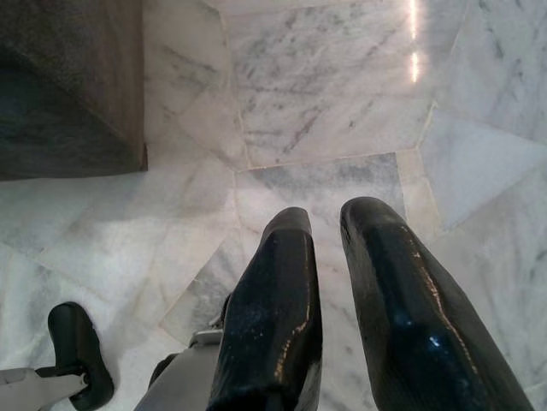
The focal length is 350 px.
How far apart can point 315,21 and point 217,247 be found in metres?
0.471

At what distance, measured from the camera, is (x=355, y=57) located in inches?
26.07

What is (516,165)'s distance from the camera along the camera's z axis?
654 mm

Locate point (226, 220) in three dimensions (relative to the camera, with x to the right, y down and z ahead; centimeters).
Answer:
(-8.5, 3.6, 63.8)

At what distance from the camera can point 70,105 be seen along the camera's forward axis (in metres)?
0.325

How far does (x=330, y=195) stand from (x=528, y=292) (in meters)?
0.415

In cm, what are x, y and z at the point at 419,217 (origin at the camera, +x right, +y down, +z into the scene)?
(27.3, 3.0, 64.0)

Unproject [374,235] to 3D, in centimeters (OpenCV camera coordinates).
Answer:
(2.1, 0.7, 7.2)

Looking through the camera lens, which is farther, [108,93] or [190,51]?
[190,51]

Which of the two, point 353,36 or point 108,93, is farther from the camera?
point 353,36

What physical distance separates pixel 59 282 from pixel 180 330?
0.767 feet

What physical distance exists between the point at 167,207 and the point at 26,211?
254 millimetres

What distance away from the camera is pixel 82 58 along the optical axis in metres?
0.321

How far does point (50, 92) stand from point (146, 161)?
13.75 inches

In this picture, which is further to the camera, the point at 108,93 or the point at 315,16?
the point at 315,16

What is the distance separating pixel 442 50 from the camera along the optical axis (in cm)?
66.8

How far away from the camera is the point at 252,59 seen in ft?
2.153

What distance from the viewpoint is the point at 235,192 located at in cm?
64.3

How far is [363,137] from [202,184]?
1.031 ft

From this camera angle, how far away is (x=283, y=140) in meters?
0.652

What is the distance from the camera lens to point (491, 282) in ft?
2.093
